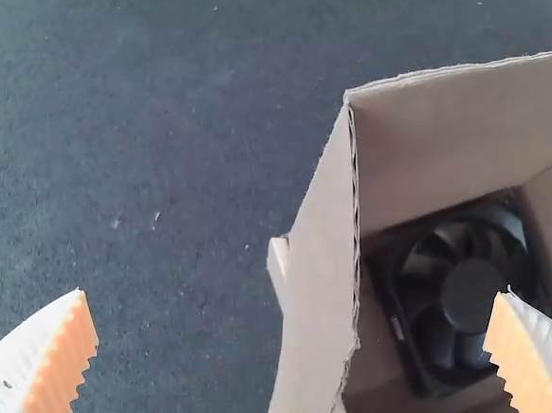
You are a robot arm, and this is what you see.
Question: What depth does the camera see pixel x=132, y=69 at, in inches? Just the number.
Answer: 13.0

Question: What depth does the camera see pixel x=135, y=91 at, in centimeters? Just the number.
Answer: 32.7

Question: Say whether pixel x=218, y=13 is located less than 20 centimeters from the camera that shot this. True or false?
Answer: False

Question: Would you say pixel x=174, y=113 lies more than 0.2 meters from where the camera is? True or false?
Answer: True

